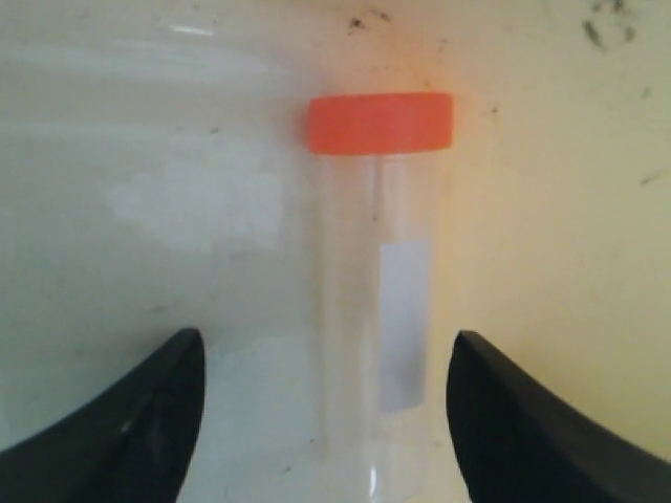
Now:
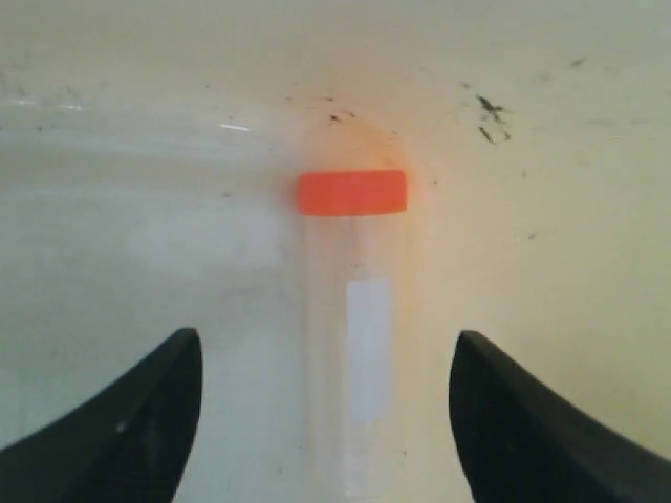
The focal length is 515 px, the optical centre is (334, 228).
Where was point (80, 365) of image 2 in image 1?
[122, 328]
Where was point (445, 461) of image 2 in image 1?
hidden
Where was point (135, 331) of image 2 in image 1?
[191, 294]
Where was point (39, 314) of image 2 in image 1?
[80, 261]
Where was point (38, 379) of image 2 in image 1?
[70, 340]
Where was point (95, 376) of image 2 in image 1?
[139, 343]
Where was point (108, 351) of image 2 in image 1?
[157, 315]
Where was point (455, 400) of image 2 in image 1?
on the gripper
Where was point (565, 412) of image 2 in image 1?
on the gripper
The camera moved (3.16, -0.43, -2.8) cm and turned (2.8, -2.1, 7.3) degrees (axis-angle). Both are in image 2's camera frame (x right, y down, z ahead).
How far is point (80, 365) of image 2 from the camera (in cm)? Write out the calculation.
Same point in image 1: (122, 328)
Lens distortion: small
With the camera's turn undone = (122, 328) rotated by (-2.8, 2.1, -7.3) degrees = (157, 378)
Parallax in x = 157 - 80 = 77 px
Pixels from centre = 157 - 334 = -177 px
Depth = (focal length * move right - pixels from centre * move ahead) / parallax = (515 * 3.16 - (-177) * (-2.8)) / 77 = (1627.4 - 495.6) / 77 = 1131.8 / 77 = 14.7 cm
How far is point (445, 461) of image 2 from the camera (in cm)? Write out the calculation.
Same point in image 1: hidden, so can't triangulate
Estimated depth ~ 20.3 cm
